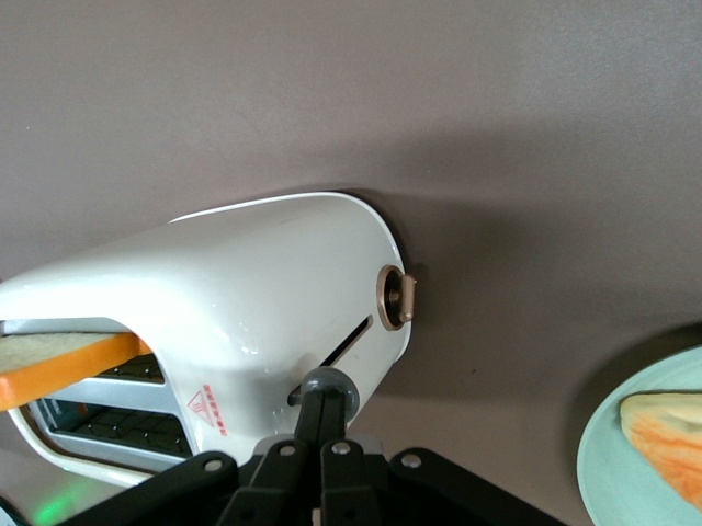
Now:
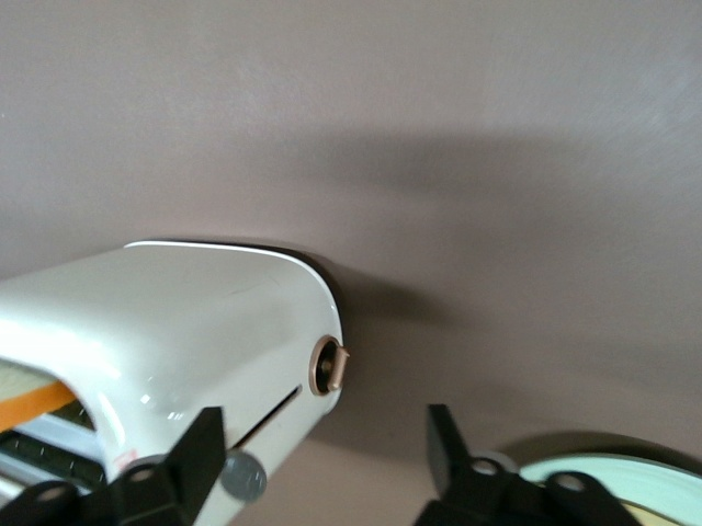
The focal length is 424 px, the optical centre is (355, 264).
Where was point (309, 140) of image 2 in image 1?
[334, 64]
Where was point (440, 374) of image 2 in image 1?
[518, 290]
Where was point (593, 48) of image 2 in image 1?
out of view
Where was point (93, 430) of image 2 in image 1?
[162, 378]
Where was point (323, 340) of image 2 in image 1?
[385, 269]
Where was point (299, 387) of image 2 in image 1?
[370, 318]
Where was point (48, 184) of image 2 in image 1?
[81, 185]
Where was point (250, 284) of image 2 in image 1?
[299, 218]
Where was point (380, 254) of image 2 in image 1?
[430, 171]
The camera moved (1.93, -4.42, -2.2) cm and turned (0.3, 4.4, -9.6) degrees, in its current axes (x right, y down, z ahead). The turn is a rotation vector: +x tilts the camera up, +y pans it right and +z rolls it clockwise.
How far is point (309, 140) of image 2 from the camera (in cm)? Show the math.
Same point in image 1: (334, 64)
Lens distortion: small
Without the rotation = (334, 64) rotated by (-0.3, -4.4, 9.6) degrees = (335, 63)
Shift in y = 63 - 140 = -77 px
Pixels from centre = 63 - 264 = -201 px
Depth = (focal length * move down - pixels from centre * move ahead) / shift = (424 * (-4.42) - (-201) * (-2.2)) / (-77) = (-1874.08 - 442.2) / (-77) = -2316.28 / (-77) = 30.1 cm
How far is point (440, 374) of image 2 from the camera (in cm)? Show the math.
Same point in image 1: (518, 290)
Lens distortion: small
Without the rotation = (518, 290) rotated by (-0.3, -4.4, 9.6) degrees = (475, 315)
Shift in y = 315 - 374 = -59 px
Pixels from centre = 315 - 264 = 51 px
Depth = (focal length * move down - pixels from centre * move ahead) / shift = (424 * (-4.42) - 51 * (-2.2)) / (-59) = (-1874.08 - (-112.2)) / (-59) = -1761.88 / (-59) = 29.9 cm
